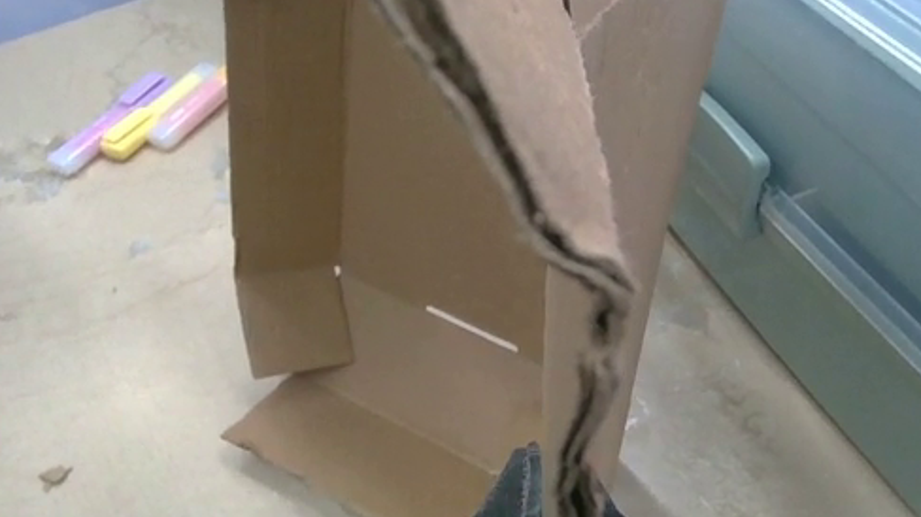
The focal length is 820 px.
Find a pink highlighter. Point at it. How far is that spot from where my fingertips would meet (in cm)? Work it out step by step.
Where the fingertips would meet: pixel (550, 436), depth ≈ 14.8 cm
Pink highlighter: pixel (70, 157), depth ≈ 59.8 cm
Ahead = object depth − fingertip depth = 59.8 − 14.8 = 45.0 cm
Right of the fingertips ≈ -35.9 cm
Down from the fingertips ≈ -12.4 cm
Distance = √(ahead² + right² + down²) = √(45.0² + (-35.9)² + (-12.4)²) = 58.9 cm
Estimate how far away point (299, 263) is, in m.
0.454
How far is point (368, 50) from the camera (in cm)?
38.6
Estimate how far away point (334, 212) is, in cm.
44.6
